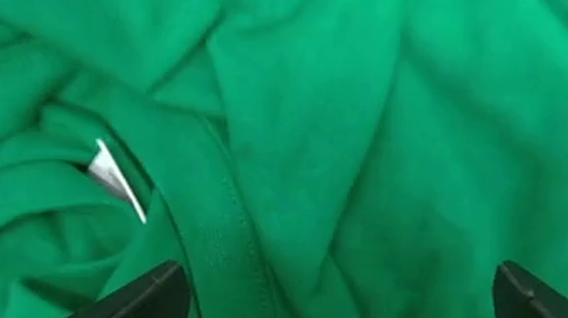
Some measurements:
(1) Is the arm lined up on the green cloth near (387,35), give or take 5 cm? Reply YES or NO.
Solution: YES
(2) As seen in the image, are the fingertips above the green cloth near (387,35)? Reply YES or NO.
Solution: NO
